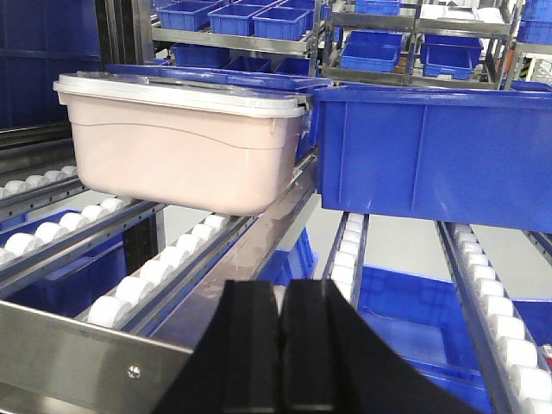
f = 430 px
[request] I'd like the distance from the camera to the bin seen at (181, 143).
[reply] 50.9 centimeters
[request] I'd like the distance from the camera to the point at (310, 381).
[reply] 7.9 centimeters
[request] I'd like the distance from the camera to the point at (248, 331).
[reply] 9.0 centimeters
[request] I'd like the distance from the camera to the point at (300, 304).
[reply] 10.3 centimeters
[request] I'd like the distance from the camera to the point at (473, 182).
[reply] 55.8 centimeters
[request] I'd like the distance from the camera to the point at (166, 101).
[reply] 47.9 centimeters
